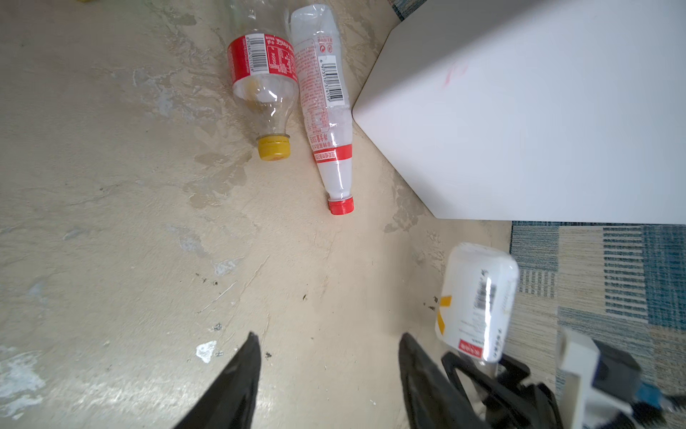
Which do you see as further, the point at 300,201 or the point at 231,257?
the point at 300,201

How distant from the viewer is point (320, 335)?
0.29m

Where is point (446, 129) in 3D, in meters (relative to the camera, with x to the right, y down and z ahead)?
(0.131, -0.085, 0.276)

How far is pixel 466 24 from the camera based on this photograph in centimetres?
22.4

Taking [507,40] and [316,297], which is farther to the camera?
[316,297]

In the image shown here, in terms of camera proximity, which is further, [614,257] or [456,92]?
[614,257]

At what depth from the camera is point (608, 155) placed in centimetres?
21.9

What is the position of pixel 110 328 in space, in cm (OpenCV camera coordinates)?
(-16.5, 8.3, 17.8)

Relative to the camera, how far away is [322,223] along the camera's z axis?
29.7cm

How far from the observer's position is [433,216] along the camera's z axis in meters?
0.45

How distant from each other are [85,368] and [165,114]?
7.39 inches

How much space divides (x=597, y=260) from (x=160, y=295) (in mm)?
906

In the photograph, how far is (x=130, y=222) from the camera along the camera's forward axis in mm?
188

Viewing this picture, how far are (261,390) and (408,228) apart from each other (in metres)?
0.29

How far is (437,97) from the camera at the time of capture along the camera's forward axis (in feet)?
0.82

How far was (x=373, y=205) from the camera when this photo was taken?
1.162 ft

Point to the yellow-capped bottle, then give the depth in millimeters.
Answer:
[263, 85], 203 millimeters

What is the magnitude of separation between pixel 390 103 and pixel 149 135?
24.3 centimetres

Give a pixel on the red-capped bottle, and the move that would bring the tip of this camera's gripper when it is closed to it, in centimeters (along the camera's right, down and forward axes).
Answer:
(327,112), offset (-0.6, -14.5, 15.5)
